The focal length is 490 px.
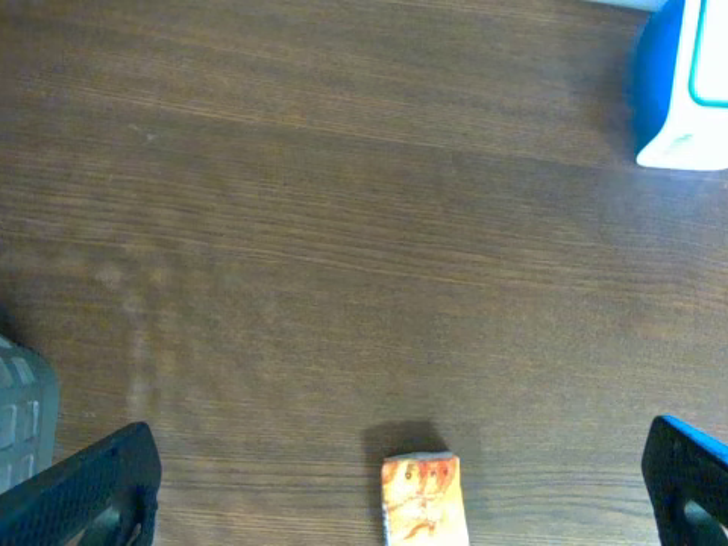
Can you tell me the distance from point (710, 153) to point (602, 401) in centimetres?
20.9

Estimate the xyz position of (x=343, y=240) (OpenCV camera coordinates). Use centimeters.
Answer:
(-1.5, -2.5, 37.6)

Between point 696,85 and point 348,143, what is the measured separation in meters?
0.255

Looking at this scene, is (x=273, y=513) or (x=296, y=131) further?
(x=296, y=131)

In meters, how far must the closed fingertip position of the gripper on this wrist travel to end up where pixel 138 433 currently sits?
0.048

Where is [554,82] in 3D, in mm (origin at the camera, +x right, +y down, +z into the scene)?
(159, -159, 397)

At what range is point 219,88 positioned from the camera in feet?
1.283

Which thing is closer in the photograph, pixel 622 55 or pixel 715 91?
pixel 715 91

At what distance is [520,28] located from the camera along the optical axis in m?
0.403

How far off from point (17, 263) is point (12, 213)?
3.7 centimetres

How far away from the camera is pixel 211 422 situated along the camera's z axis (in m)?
0.356

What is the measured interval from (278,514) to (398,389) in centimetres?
12.0

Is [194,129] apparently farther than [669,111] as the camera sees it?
Yes

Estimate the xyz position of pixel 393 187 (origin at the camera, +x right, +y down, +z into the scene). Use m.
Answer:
(0.024, -0.066, 0.383)

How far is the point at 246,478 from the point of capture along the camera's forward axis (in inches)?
13.81

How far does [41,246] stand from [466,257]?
31.0cm

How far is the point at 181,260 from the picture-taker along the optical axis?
372 millimetres

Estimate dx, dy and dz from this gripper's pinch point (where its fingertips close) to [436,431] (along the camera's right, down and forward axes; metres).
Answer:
(0.046, 0.082, 0.262)

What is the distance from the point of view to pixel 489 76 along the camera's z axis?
397 mm

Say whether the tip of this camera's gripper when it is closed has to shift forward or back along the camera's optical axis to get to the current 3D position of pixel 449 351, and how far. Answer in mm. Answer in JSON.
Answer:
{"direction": "forward", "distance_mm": 271}

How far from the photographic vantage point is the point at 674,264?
37.8cm

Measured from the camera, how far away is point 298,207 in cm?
37.9

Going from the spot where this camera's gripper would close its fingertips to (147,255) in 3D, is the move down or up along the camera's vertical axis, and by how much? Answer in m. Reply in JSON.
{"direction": "up", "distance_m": 0.047}

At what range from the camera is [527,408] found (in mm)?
360

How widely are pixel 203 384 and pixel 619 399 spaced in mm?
310
